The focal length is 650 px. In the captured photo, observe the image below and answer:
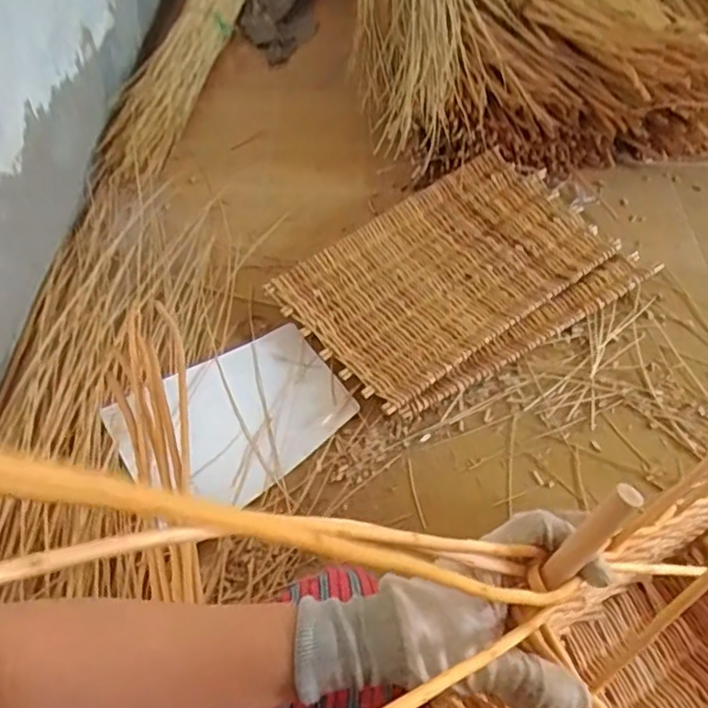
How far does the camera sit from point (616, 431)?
96.4 centimetres

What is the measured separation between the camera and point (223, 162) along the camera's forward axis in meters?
1.333

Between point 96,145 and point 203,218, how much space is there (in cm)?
26.0

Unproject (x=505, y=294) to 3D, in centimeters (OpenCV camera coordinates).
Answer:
(25.1, -9.8, 108.0)

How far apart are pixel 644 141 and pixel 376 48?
1.754 ft

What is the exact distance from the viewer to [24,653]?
1.121 ft

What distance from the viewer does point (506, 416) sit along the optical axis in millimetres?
993

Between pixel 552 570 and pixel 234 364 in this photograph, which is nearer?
pixel 552 570

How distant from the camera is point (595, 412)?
0.980 m

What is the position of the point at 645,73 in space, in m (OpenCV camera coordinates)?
(0.467, -0.450, 1.049)

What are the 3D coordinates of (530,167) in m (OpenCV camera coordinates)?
(0.335, -0.354, 1.239)

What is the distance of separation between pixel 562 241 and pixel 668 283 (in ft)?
0.617

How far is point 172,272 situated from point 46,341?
0.237m

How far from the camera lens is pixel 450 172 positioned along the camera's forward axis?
120.9 cm

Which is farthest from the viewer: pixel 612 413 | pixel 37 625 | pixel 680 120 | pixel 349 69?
pixel 349 69

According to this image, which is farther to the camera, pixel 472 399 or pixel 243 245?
pixel 243 245

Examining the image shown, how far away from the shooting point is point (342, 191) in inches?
49.95

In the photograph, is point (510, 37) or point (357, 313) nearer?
point (357, 313)

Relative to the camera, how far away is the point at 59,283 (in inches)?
44.40

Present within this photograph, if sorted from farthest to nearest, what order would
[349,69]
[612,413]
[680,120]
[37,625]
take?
[349,69]
[680,120]
[612,413]
[37,625]

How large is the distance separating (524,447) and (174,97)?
1.020m

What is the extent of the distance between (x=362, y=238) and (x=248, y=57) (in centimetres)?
66.5

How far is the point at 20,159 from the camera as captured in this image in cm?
105.9
